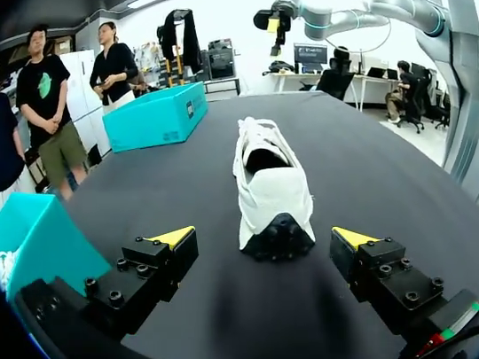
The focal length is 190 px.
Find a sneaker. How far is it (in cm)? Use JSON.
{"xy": [268, 187], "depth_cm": 15.9}
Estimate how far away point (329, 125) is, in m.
0.570
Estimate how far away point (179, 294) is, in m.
0.154
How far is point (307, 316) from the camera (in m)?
0.133
